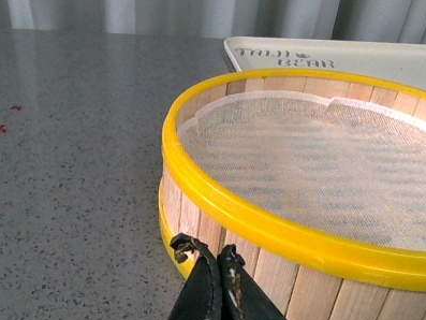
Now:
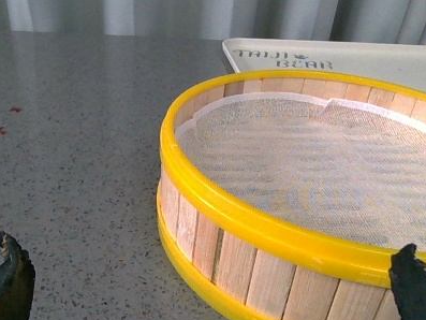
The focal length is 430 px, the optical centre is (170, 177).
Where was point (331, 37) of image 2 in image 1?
[332, 36]
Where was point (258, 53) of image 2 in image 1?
[259, 51]
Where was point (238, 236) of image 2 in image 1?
[241, 235]
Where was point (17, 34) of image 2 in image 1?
[18, 32]
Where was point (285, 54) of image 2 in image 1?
[287, 52]
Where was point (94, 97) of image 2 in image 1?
[96, 95]
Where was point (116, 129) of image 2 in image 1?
[117, 127]
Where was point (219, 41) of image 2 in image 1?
[221, 39]
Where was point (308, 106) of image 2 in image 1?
[310, 105]
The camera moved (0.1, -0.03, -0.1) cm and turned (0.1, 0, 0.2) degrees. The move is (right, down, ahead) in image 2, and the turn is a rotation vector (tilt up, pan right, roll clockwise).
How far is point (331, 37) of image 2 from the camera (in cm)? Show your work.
Same point in image 1: (332, 36)
Lens distortion: small
With the camera's turn undone = (332, 36) rotated by (-0.1, 0, -0.2) degrees = (331, 36)
Shift in y = 36 − 37 = -1 px, too small to triangulate
Estimated depth ≈ 71.4 cm
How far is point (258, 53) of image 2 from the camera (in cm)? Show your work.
Same point in image 1: (259, 51)
Lens distortion: small
With the camera's turn undone = (259, 51) rotated by (-0.1, 0, -0.2) degrees = (259, 52)
Shift in x = 259 − 258 = 1 px, too small to triangulate
Estimated depth ≈ 62.9 cm
